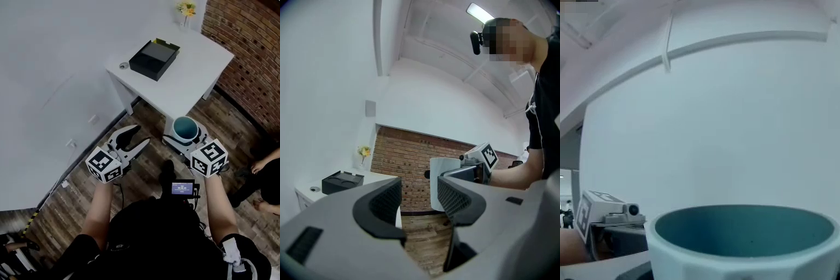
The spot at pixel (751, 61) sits 32.5 inches from the camera.
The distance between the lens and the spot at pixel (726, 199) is 25.0 inches.
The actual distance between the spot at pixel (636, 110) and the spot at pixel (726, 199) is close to 32.9 inches.
